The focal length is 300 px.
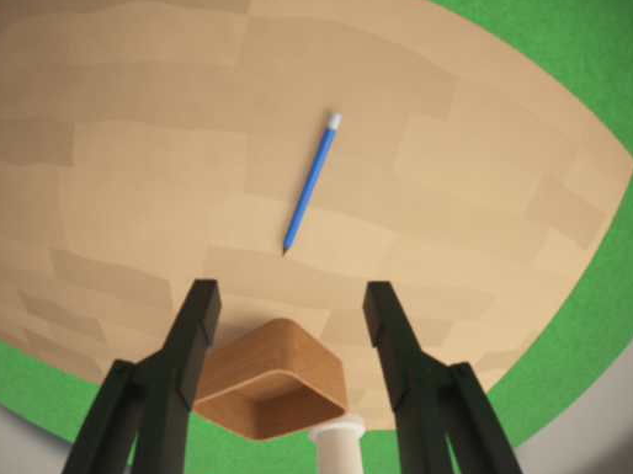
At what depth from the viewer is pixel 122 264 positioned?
9.36 inches

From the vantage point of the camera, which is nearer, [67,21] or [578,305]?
[67,21]

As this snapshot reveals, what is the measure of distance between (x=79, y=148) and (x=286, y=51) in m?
0.18

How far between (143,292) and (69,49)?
23.5 cm

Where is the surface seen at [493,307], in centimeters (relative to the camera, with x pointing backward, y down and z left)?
(-29.3, 7.8, -20.4)

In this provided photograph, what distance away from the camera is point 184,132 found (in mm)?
188

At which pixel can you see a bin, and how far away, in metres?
(274, 393), 0.341 metres

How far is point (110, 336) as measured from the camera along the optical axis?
0.29 meters

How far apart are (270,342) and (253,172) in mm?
149

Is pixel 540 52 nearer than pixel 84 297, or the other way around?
pixel 84 297

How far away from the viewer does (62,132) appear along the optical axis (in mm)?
172

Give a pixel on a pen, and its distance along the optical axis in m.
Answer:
[312, 180], 0.205 m

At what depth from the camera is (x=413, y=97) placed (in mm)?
186

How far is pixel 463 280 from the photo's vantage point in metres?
0.27

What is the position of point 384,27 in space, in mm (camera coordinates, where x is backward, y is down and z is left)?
(-161, -140, -47)

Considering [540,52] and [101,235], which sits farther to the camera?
[540,52]

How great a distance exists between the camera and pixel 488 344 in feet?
1.08

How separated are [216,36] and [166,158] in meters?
0.10

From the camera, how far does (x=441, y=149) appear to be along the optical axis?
20.5cm
